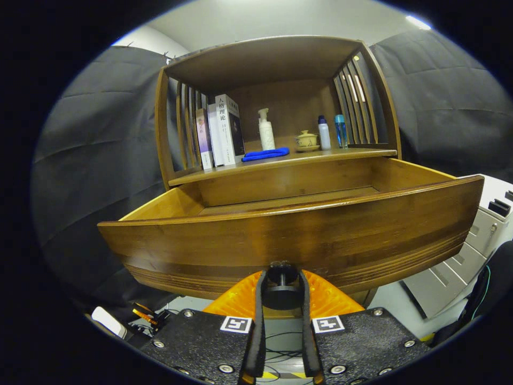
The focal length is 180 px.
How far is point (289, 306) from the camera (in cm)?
11.5
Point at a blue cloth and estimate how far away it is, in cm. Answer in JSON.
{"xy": [281, 151], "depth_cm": 51.3}
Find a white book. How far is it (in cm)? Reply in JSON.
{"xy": [217, 143], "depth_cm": 49.5}
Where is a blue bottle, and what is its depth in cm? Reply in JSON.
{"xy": [340, 129], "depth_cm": 53.9}
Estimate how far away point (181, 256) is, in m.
0.15
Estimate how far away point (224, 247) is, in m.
0.14
